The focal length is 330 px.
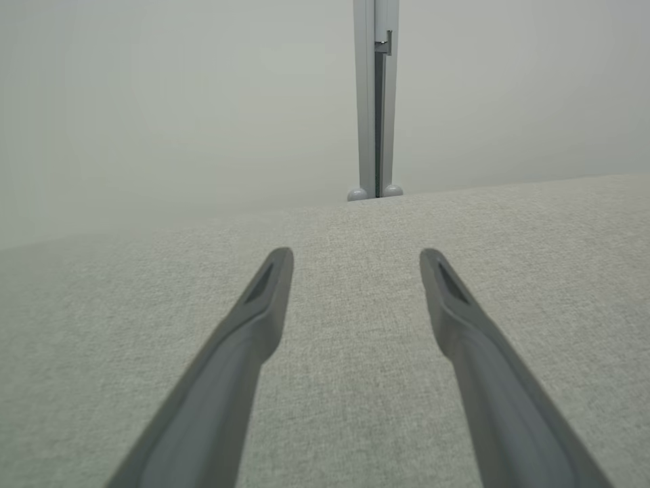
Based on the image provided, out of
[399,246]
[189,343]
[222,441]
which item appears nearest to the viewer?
[222,441]

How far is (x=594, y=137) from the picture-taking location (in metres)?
0.584

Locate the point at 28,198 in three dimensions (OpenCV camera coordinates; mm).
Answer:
(-498, -77, 601)

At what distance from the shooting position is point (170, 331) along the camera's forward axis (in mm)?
216

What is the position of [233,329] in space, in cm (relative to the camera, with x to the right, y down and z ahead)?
(-1.9, 1.8, 7.5)

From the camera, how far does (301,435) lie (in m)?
0.151

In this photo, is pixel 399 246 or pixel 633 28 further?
pixel 633 28

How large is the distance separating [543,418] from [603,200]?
32.8 centimetres

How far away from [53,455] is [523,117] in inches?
28.25

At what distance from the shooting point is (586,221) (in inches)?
9.98

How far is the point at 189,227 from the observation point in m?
0.337

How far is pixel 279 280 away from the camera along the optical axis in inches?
3.48

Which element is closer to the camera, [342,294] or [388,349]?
[388,349]

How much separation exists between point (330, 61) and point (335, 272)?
406mm

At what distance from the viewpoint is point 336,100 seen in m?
0.543

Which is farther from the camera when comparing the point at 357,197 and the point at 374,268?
the point at 357,197

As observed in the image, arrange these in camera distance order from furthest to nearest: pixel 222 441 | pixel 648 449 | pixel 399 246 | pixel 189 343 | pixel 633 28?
pixel 633 28, pixel 399 246, pixel 189 343, pixel 648 449, pixel 222 441

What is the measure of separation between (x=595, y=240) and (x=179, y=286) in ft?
1.039

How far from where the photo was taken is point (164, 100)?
52.6 centimetres

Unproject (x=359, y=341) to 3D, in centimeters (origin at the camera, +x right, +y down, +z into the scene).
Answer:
(2.0, 5.5, 18.8)

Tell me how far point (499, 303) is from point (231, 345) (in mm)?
175

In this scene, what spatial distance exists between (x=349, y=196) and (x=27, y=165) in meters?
0.527

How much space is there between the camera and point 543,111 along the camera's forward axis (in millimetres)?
557
